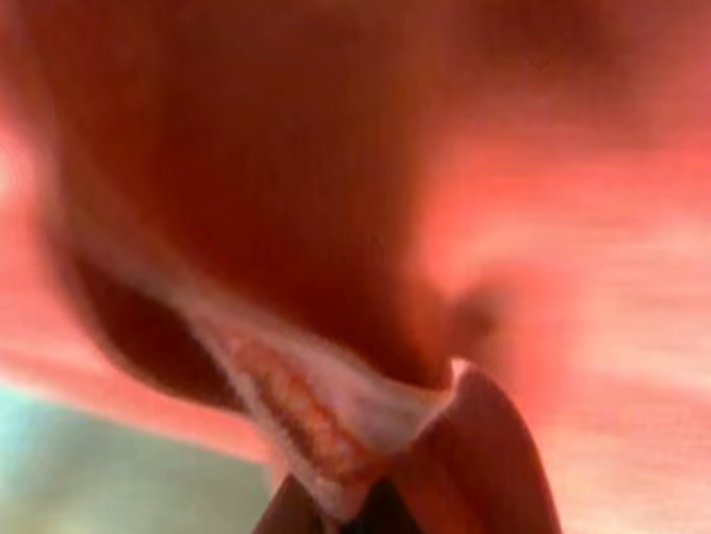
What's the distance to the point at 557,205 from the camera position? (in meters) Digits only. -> 0.106
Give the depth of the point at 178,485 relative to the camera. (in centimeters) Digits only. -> 19.2
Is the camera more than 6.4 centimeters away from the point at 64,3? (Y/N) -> Y.
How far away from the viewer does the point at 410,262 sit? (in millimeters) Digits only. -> 121
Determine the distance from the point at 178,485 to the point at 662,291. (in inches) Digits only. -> 5.3
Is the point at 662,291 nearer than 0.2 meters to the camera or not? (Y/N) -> Y.
